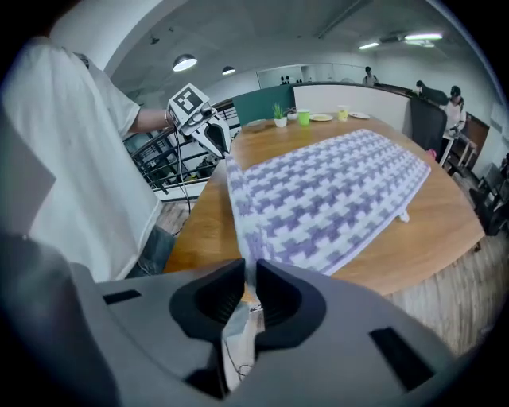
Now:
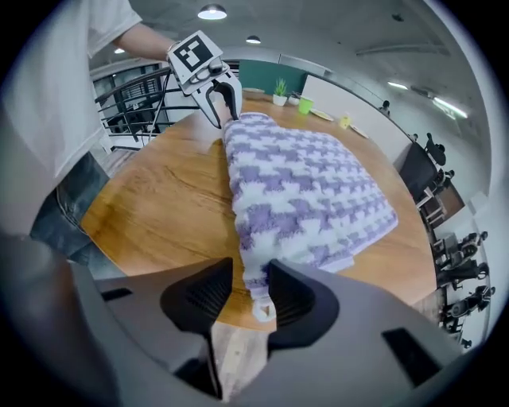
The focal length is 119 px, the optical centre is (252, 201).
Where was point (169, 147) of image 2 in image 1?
[218, 197]
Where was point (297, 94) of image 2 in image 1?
[293, 110]
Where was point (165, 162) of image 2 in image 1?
[223, 209]
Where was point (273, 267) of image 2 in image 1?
on the gripper
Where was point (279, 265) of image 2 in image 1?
on the gripper
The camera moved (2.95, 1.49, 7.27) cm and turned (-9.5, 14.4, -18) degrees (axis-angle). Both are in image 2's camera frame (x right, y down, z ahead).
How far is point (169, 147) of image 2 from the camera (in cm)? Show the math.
In image 1: (218, 197)
Lens distortion: too large to triangulate
Depth by eye ≈ 22.7 cm
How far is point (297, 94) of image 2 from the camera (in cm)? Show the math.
In image 1: (293, 110)
Lens distortion: too large to triangulate
Depth by eye ≈ 50.9 cm
